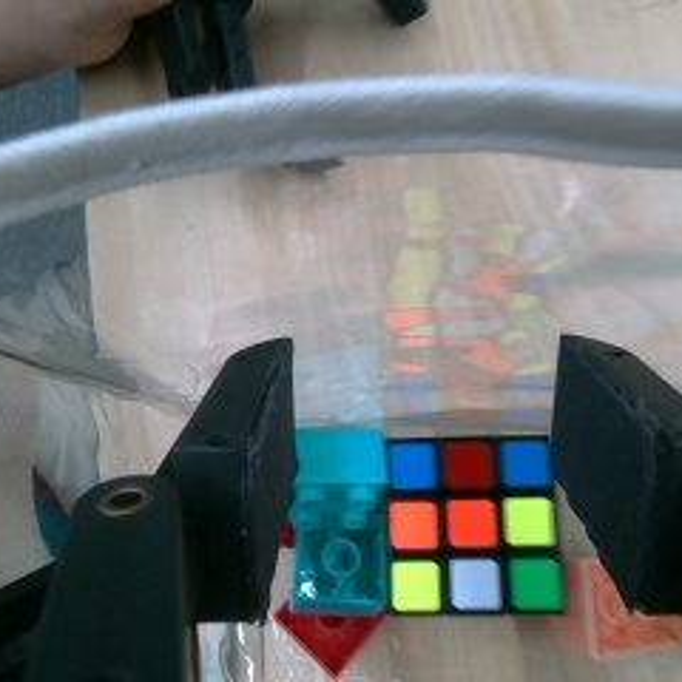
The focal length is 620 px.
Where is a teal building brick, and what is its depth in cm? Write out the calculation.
Location: (339, 535)
Edges: (339, 430), (339, 615)
Size in the image = 615 - 430 = 185 px
Actual size ~ 6.0 cm
Depth = focal length * actual size / size in the image = 620 * 6.0 / 185 = 20.1 cm
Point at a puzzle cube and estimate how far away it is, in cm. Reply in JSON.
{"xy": [470, 524], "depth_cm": 19.5}
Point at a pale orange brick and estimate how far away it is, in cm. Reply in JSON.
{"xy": [603, 626], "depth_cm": 21.0}
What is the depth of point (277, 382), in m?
0.090
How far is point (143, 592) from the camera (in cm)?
5.4
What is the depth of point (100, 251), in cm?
29.7
